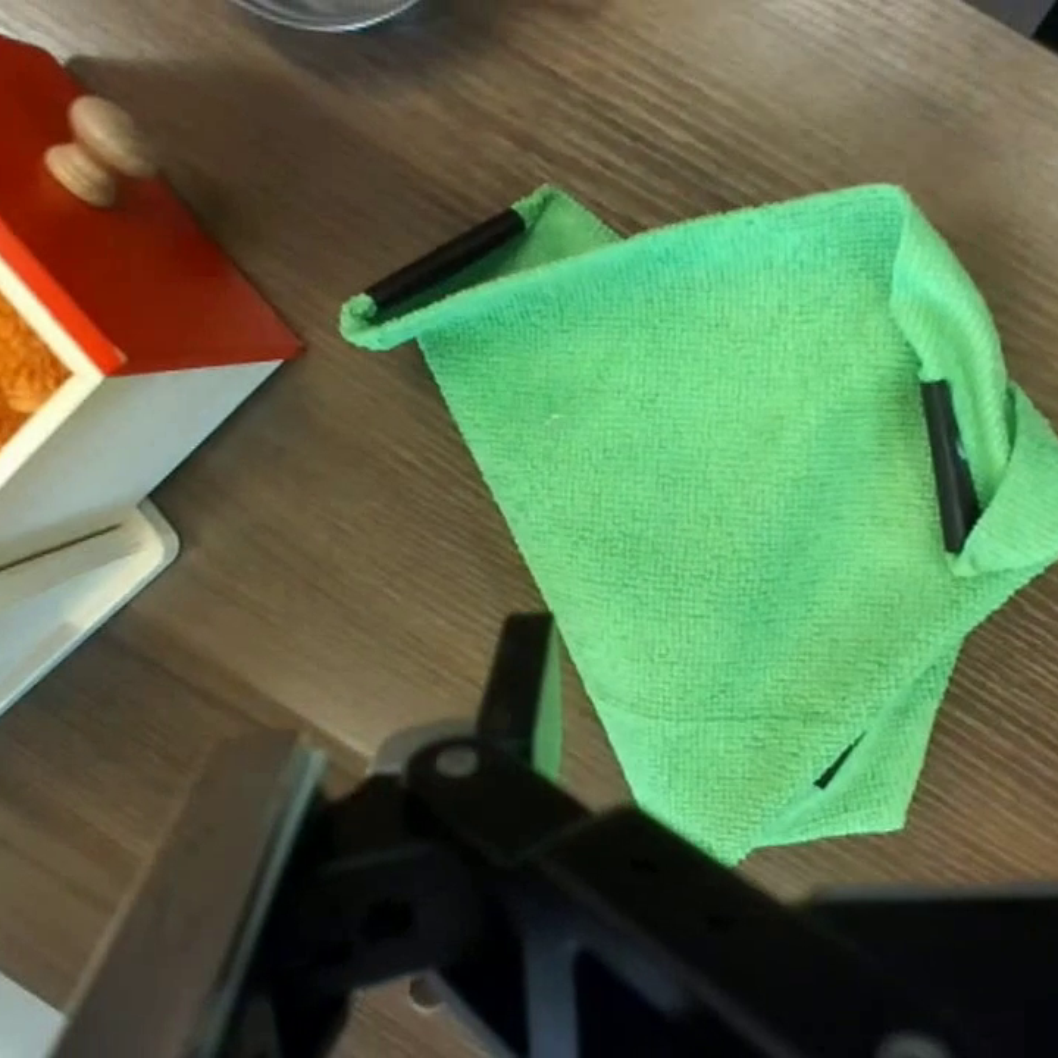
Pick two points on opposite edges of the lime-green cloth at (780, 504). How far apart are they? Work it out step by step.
Physical size ≈ 17.3 cm
Edges: (613, 238), (929, 740)
Size in the image = √((929 − 613)² + (740 − 238)²) = 593 px
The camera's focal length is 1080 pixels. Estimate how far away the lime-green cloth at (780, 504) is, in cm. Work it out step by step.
Depth = focal length × physical size ÷ size in the image = 1080 × 17.3 ÷ 593 = 31.5 cm
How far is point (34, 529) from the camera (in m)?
0.300
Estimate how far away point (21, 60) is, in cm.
30.7
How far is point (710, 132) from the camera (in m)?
0.301
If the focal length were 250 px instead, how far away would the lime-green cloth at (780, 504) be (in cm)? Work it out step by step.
Depth = focal length × physical size ÷ size in the image = 250 × 17.3 ÷ 593 = 7.3 cm
